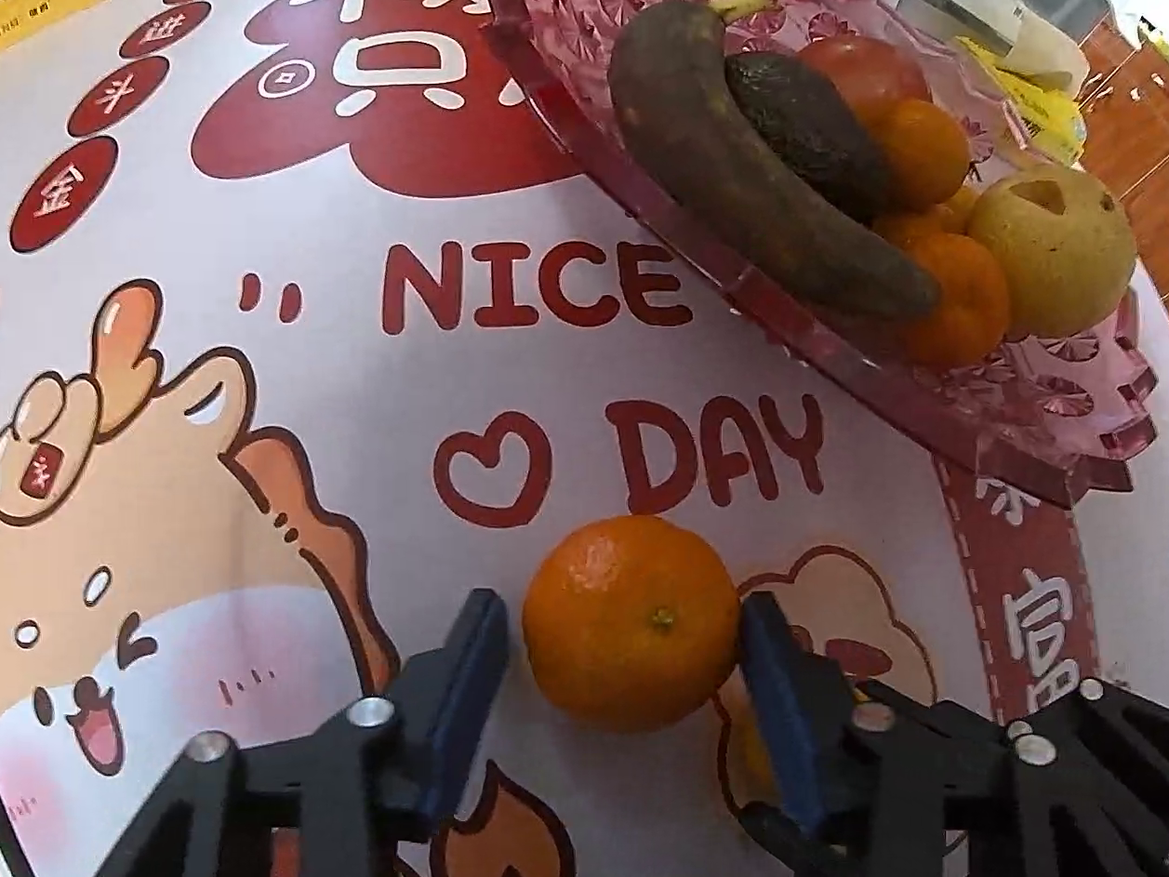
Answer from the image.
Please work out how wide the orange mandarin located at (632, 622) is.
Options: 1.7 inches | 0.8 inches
1.7 inches
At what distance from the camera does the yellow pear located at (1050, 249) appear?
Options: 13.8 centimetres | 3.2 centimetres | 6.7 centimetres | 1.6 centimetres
13.8 centimetres
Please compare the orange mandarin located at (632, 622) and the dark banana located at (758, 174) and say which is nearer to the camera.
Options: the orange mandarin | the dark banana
the orange mandarin
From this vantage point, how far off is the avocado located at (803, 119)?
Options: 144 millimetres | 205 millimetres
144 millimetres
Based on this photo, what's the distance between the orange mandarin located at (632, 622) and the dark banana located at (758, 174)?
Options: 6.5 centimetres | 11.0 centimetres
11.0 centimetres
